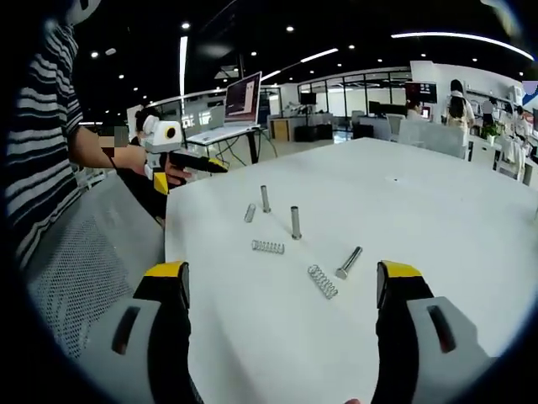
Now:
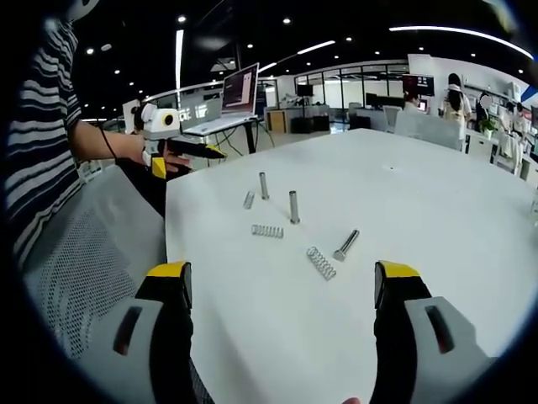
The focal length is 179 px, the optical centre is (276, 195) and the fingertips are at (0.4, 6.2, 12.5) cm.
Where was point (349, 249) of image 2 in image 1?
[351, 267]
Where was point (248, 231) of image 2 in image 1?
[248, 246]
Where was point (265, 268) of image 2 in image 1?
[265, 285]
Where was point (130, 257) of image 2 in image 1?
[129, 266]
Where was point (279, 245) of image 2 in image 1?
[280, 261]
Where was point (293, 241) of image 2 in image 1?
[294, 256]
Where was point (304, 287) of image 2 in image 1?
[305, 305]
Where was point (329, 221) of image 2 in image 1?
[331, 237]
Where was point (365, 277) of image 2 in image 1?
[367, 292]
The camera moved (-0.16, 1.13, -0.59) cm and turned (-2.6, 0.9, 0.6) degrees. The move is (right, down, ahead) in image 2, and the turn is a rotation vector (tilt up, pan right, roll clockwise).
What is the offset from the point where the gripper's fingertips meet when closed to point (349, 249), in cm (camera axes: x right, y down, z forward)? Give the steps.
Same point in image 1: (351, 267)
Lens distortion: too large to triangulate
Depth by eye ≈ 24.6 cm
Right of the camera ≈ 11.0 cm
Down from the camera ≈ 8.2 cm
From the fingertips = (right, down, depth) − fingertips = (11.0, 8.2, 24.6) − (0.4, 6.2, 12.5) = (10.6, 2.0, 12.1) cm
Between the fingers? no
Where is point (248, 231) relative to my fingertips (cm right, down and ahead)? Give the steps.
Same point in image 1: (248, 246)
Lens distortion: small
With the camera's turn undone = (248, 246) rotated by (2.6, -0.9, -0.6) degrees = (246, 238)
Shift in y = 238 − 231 = 7 px, too small to triangulate
Depth by eye ≈ 31.5 cm
Right of the camera ≈ -5.1 cm
Down from the camera ≈ 6.6 cm
From the fingertips = (right, down, depth) − fingertips = (-5.1, 6.6, 31.5) − (0.4, 6.2, 12.5) = (-5.5, 0.4, 19.0) cm
Between the fingers? no
